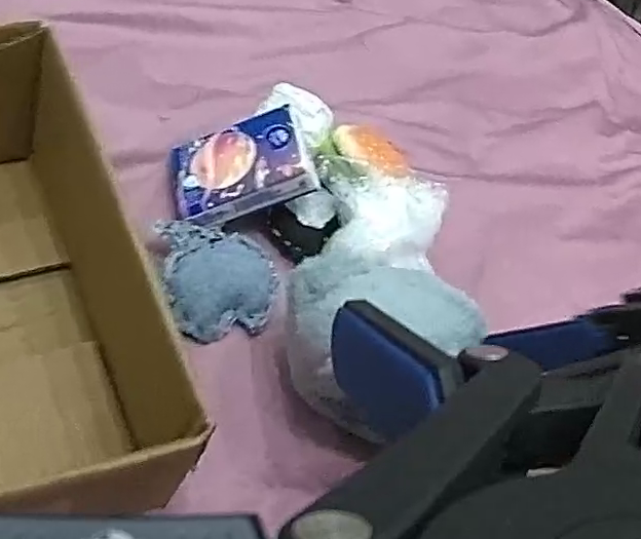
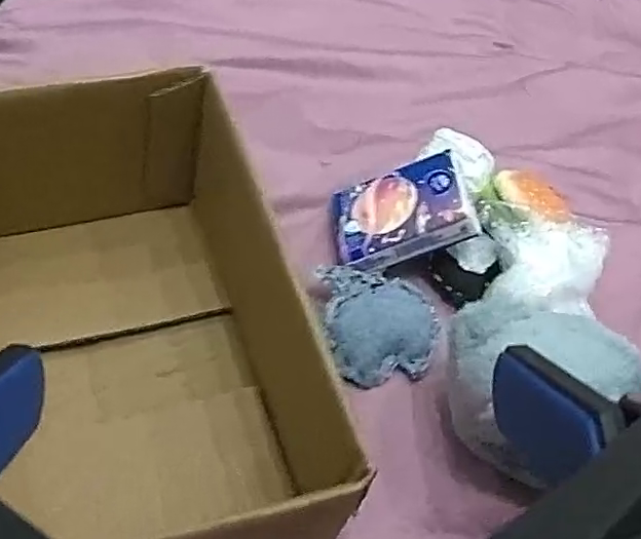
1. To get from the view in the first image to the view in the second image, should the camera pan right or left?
left
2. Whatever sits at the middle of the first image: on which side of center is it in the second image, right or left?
right
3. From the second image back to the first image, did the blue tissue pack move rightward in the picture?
no
